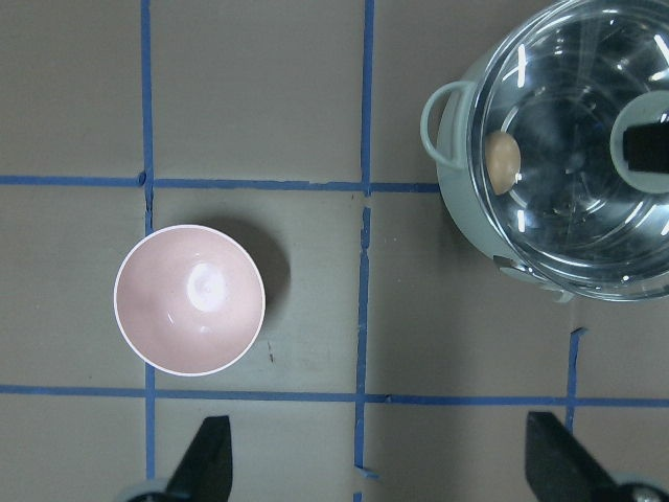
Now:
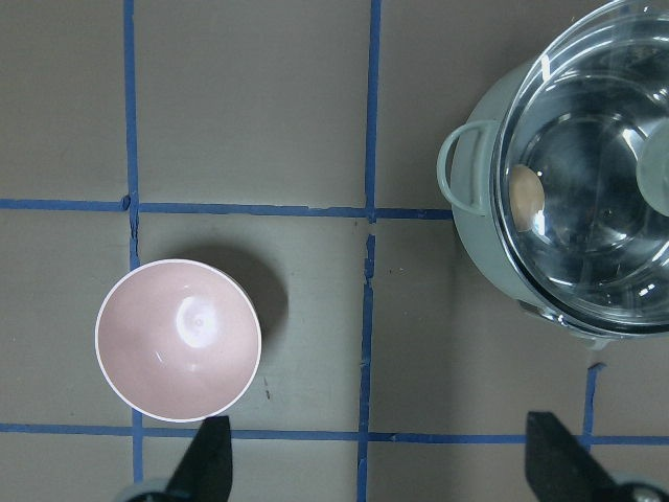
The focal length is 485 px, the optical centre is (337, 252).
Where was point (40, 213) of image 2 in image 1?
[63, 189]
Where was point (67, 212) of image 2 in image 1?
[88, 188]
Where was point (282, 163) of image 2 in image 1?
[285, 142]
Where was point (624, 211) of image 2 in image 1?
[597, 179]
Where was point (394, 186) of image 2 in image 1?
[387, 162]
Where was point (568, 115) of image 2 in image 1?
[544, 88]
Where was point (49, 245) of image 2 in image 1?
[71, 218]
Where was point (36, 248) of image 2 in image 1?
[59, 221]
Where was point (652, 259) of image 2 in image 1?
[625, 222]
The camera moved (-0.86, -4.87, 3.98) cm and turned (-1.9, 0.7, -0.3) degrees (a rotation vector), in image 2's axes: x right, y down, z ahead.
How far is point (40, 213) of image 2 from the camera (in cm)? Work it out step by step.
Match in image 1: (63, 189)
Lens distortion: small
With the camera's turn undone = (63, 189) rotated by (1.9, -0.7, 0.3) degrees = (54, 171)
Disparity in y = 171 - 213 = -42 px
Pixels from centre = 171 - 252 = -81 px
Depth = (focal length * move down - pixels from centre * move ahead) / disparity = (485 * (-4.87) - (-81) * 3.98) / (-42) = (-2361.95 - (-322.38)) / (-42) = -2039.57 / (-42) = 48.6 cm
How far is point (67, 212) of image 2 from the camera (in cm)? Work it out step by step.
Match in image 1: (88, 188)
Lens distortion: small
With the camera's turn undone = (88, 188) rotated by (1.9, -0.7, 0.3) degrees = (80, 170)
Disparity in y = 170 - 212 = -42 px
Pixels from centre = 170 - 252 = -82 px
Depth = (focal length * move down - pixels from centre * move ahead) / disparity = (485 * (-4.87) - (-82) * 3.98) / (-42) = (-2361.95 - (-326.36)) / (-42) = -2035.59 / (-42) = 48.5 cm
